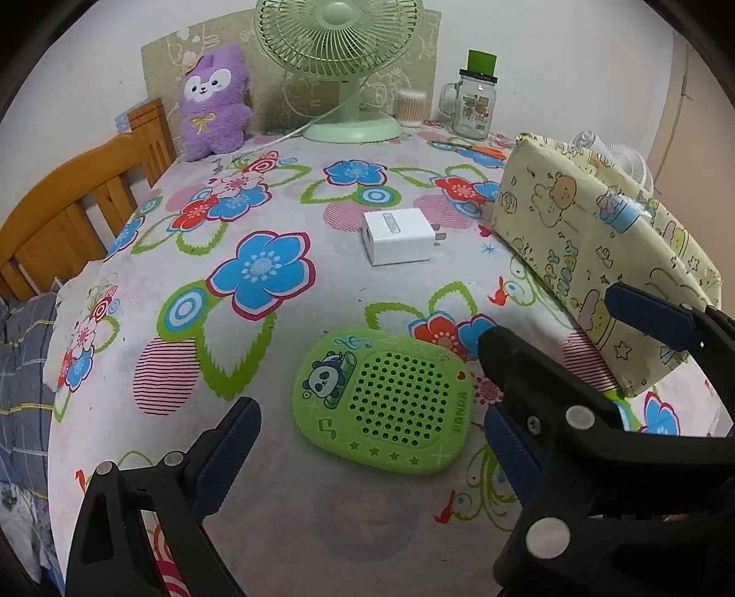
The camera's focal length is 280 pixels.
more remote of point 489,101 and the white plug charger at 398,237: Point 489,101
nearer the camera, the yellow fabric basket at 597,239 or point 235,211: The yellow fabric basket at 597,239
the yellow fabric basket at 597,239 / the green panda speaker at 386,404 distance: 16.4 cm
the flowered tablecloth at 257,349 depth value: 15.6 cm
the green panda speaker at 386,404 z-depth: 13.2 cm
